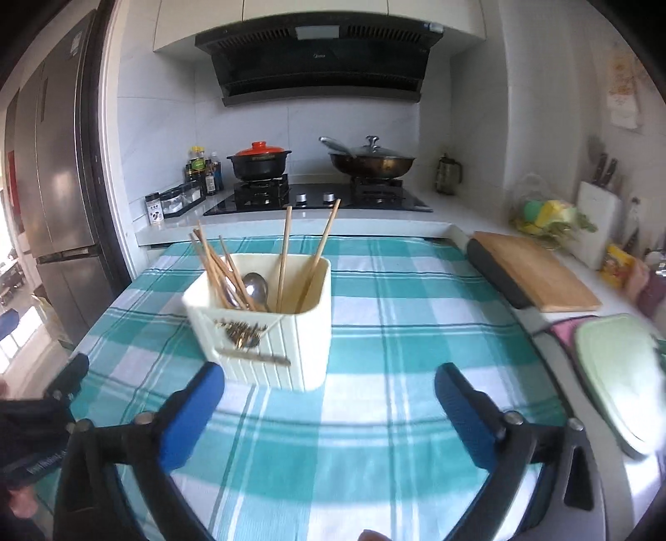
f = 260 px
(1) Give me the depth of point (430, 258). I need it in cm. A rough figure will do.
Solution: Maybe 60 centimetres.
(2) Is the camera closer to point (357, 462) than to point (112, 233)?
Solution: Yes.
(3) Depth estimate for point (480, 289), please. I need it in cm. A rough figure will do.
Solution: I'd estimate 48 centimetres.
(4) Tell me the distance from the viewpoint to point (319, 374). I need it in cm. A rough figure will do.
Solution: Its depth is about 30 centimetres.
(5) depth of point (438, 415)
I need it in cm. A rough figure will do.
Solution: It's 26 centimetres away.
(6) From the camera, how far is point (266, 170), in cm? A rough figure will do.
Solution: Depth: 83 centimetres.
(7) Next, the distance between point (112, 233) and point (357, 462). I need it in cm. A rough figure will do.
Solution: Roughly 92 centimetres in a straight line.
